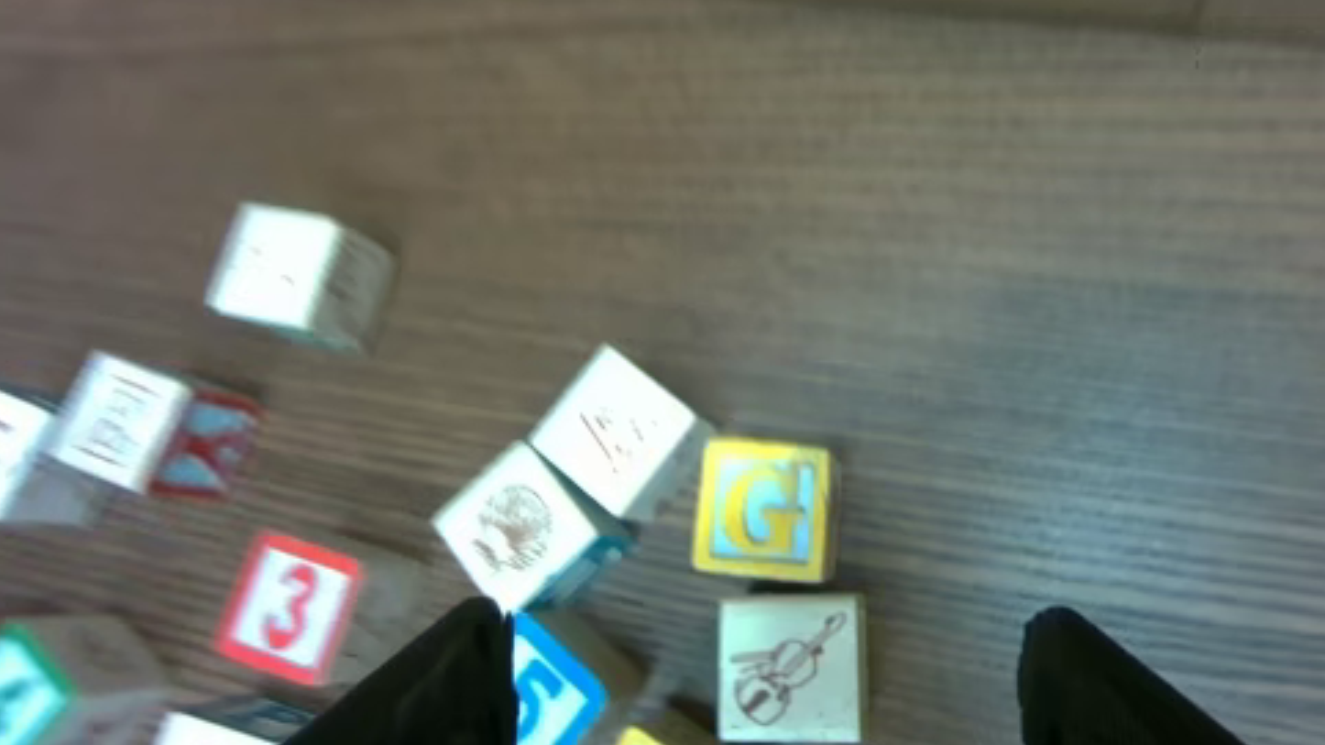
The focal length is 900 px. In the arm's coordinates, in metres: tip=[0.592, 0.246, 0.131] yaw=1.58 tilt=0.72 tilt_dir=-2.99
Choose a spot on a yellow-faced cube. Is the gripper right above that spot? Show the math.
Yellow-faced cube: pixel (771, 509)
Spot straight below the gripper: (850, 614)
Gap right in the image ≈ -0.018 m
Gap up in the image ≈ 0.022 m
Image right, in the arm's axes = (cos(yaw), sin(yaw)) = (cos(1.58), sin(1.58)) = (-0.009, 1.000)
Image up, in the arm's axes = (-sin(yaw), cos(yaw)) = (-1.000, -0.009)
Move = gap right × image right + gap up × image up = -0.018 × (-0.009, 1.000) + 0.022 × (-1.000, -0.009) = (-0.022, -0.018) m
New position = tip + move = (0.592, 0.246) + (-0.022, -0.018) = (0.570, 0.228) m
Distance to move = √((-0.022)² + (-0.018)²) = 0.028 m
Lined up (within 0.02 m)? 0.028 ≥ 0.02, so no
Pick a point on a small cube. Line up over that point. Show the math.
Small cube: pixel (617, 435)
Spot straight below the gripper: (850, 614)
Gap right in the image ≈ -0.056 m
Gap up in the image ≈ 0.040 m
Image right, in the arm's axes = (cos(yaw), sin(yaw)) = (cos(1.58), sin(1.58)) = (-0.009, 1.000)
Image up, in the arm's axes = (-sin(yaw), cos(yaw)) = (-1.000, -0.009)
Move = gap right × image right + gap up × image up = -0.056 × (-0.009, 1.000) + 0.040 × (-1.000, -0.009) = (-0.039, -0.056) m
New position = tip + move = (0.592, 0.246) + (-0.039, -0.056) = (0.553, 0.190) m
Distance to move = √((-0.039)² + (-0.056)²) = 0.068 m
Lined up before moving (within 0.02 m)? 0.068 ≥ 0.02, so no
